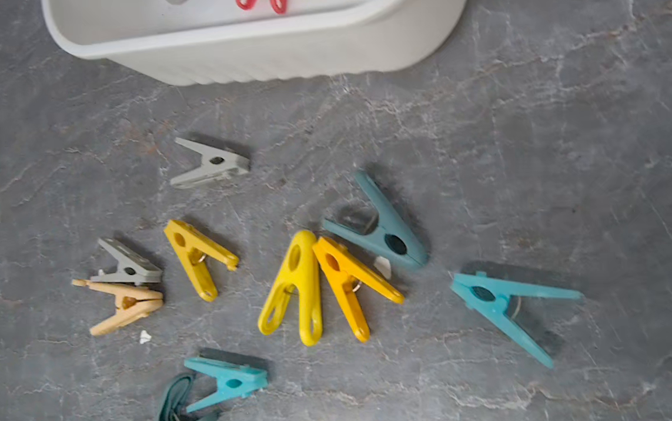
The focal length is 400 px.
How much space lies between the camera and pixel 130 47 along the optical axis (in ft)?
0.735

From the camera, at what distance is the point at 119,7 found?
29.0cm

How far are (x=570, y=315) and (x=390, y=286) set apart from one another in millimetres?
87

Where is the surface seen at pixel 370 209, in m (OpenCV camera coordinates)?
(0.020, 0.000, 0.221)

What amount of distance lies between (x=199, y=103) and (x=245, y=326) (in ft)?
0.478

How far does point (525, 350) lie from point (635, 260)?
60mm

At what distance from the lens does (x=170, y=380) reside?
0.249 meters

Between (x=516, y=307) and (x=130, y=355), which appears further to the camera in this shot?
(x=130, y=355)

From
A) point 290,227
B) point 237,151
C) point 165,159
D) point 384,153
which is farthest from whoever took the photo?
point 165,159

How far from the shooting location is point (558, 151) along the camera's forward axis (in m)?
0.179

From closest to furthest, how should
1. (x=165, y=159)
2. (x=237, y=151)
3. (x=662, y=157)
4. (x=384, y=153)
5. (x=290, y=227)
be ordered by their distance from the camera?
(x=662, y=157) → (x=384, y=153) → (x=290, y=227) → (x=237, y=151) → (x=165, y=159)

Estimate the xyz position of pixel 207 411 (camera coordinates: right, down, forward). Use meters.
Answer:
(-0.079, 0.118, 0.252)

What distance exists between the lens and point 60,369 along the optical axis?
0.323 meters

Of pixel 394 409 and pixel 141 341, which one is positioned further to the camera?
pixel 141 341

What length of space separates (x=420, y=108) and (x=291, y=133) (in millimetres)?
81

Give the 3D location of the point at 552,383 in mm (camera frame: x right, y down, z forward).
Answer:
(99, 73, 163)

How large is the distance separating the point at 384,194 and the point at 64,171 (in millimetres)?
276

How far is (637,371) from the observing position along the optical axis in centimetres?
14.8

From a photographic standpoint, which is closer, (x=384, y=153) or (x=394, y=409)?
(x=394, y=409)

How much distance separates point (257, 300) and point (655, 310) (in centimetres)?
20.7

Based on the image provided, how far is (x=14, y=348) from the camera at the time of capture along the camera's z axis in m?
0.352

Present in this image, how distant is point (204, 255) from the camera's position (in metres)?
0.265

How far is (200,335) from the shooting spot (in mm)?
264
